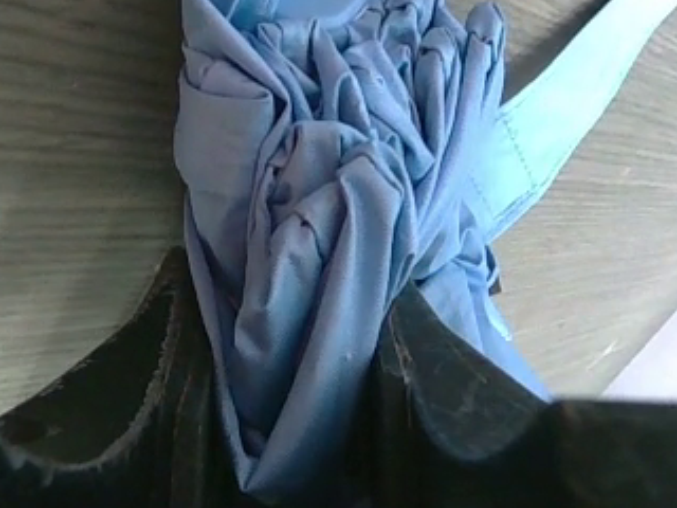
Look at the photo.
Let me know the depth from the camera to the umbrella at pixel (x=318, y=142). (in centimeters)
10.3cm

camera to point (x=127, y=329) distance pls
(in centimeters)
10.4cm

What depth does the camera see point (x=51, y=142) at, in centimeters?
12.0cm

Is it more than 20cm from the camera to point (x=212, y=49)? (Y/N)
N

